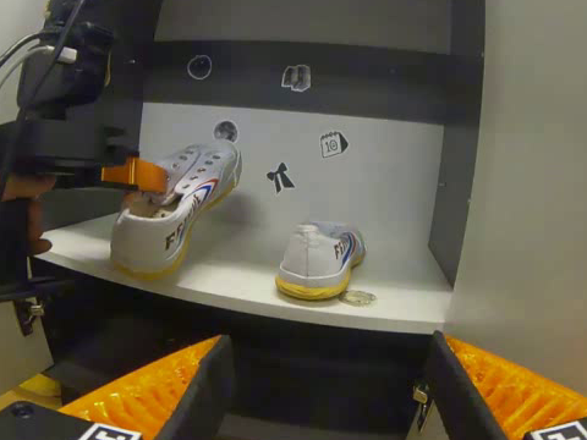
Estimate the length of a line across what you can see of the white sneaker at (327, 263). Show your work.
Real size ≈ 6.4 cm
Endpoints: (286, 249), (350, 272)
Size in pixels = sqrt((350 - 286)^2 + (272 - 249)^2) = 68 px
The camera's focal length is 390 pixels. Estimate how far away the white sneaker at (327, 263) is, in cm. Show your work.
Depth = focal length * real size / size in pixels = 390 * 6.4 / 68 = 36.7 cm
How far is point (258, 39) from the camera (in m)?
0.57
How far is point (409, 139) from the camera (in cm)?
57.2
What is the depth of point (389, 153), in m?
0.58
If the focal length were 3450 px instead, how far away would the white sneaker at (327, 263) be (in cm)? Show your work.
Depth = focal length * real size / size in pixels = 3450 * 6.4 / 68 = 324.7 cm
